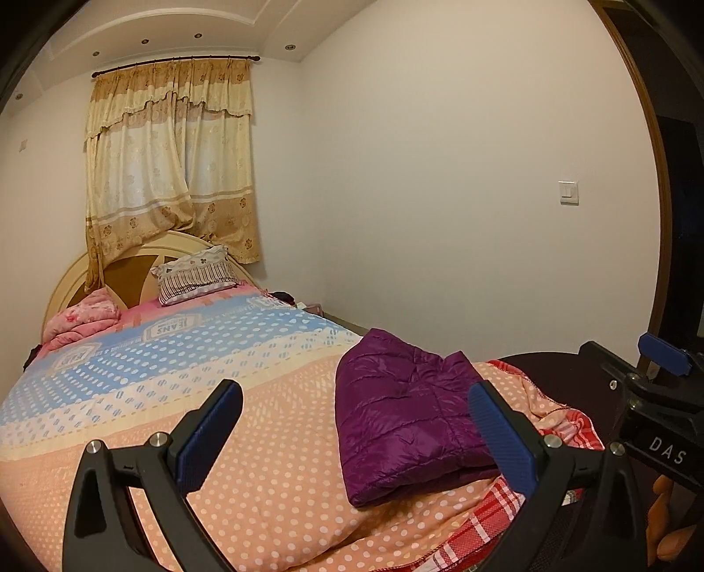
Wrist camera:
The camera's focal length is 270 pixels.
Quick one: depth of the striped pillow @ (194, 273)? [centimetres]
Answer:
The camera is 161.1 centimetres from the striped pillow @ (194, 273).
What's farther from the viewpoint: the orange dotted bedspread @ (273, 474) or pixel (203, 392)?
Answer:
Pixel (203, 392) is the more distant one.
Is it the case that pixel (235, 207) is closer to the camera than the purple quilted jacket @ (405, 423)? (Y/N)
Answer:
N
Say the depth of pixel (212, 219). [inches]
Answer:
Maybe 73.1 inches.
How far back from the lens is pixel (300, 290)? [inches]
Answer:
About 95.9 inches.
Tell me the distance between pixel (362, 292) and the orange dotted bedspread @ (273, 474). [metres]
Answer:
About 1.794 metres, straight-line.
